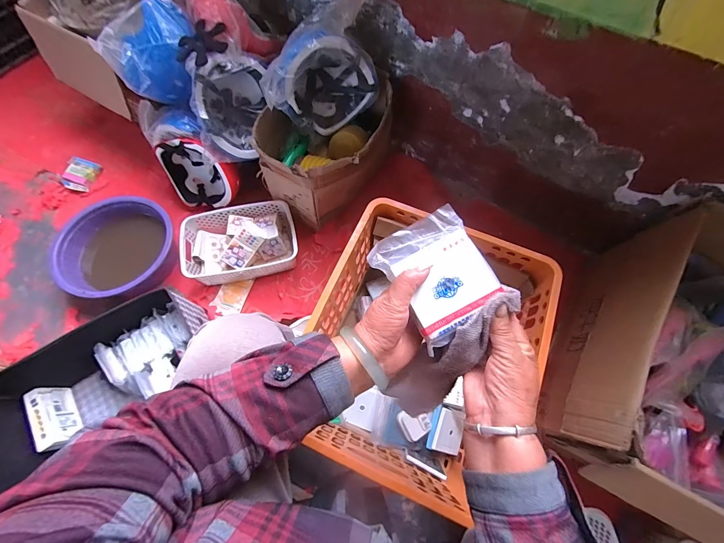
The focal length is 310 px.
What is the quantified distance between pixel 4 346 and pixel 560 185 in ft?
5.028

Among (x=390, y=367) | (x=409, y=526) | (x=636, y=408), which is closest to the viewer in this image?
(x=390, y=367)

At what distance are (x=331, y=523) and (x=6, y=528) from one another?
8.71 inches

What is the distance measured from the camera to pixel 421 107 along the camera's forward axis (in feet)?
2.784

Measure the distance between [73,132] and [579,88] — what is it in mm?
1509

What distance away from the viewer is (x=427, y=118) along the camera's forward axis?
86.8 centimetres

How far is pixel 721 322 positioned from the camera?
654 mm

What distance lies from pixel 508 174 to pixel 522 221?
168mm

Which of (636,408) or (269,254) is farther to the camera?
(269,254)

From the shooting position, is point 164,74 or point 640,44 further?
point 164,74

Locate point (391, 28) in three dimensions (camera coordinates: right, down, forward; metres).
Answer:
(0.067, -0.558, 0.705)

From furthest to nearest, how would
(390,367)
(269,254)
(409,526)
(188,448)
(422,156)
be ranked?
(422,156), (269,254), (409,526), (390,367), (188,448)

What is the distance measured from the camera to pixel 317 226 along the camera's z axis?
0.878 meters

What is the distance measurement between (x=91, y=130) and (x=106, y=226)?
0.471 metres

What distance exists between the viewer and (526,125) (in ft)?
2.354

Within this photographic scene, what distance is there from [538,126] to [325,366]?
2.420 feet

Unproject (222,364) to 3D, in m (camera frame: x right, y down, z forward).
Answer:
(-0.150, 0.100, 0.331)

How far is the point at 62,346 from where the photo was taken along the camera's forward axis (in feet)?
2.231

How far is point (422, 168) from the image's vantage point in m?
1.013

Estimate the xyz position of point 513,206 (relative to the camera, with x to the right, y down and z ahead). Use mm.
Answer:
(455, -196, 922)

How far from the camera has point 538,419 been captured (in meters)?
0.692

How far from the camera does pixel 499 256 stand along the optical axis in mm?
621

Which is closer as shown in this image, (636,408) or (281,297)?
(636,408)
